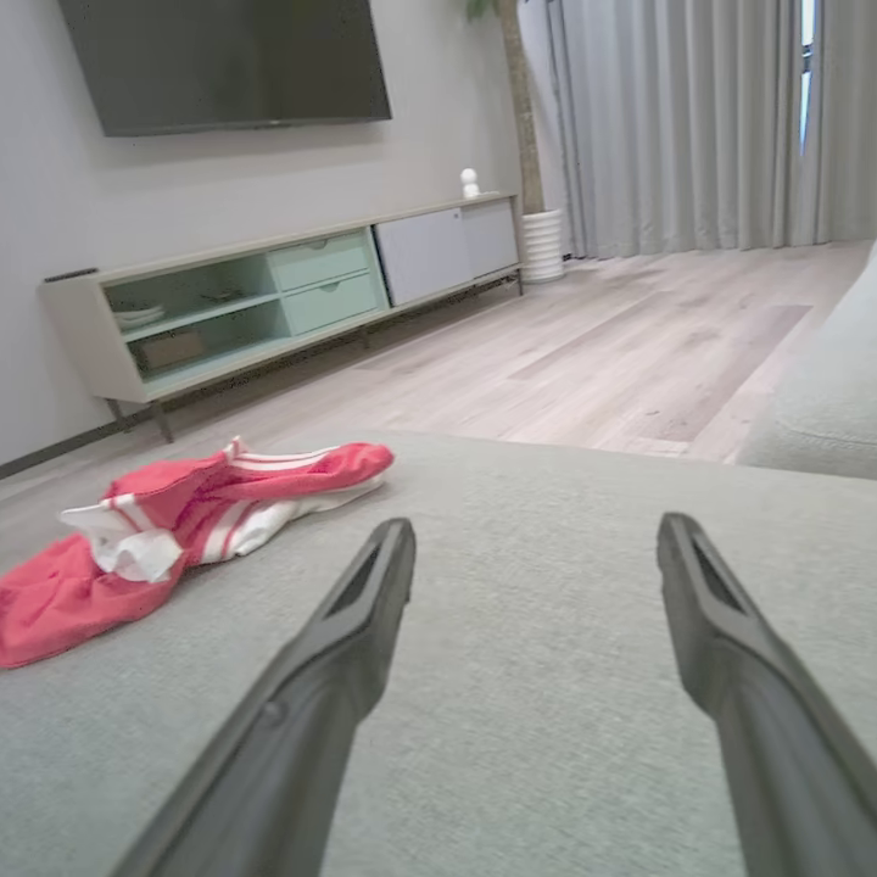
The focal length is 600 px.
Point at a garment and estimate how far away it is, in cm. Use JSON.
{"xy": [188, 513], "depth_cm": 38.1}
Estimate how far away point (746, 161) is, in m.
3.162
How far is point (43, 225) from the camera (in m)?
1.740
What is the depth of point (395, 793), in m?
0.219
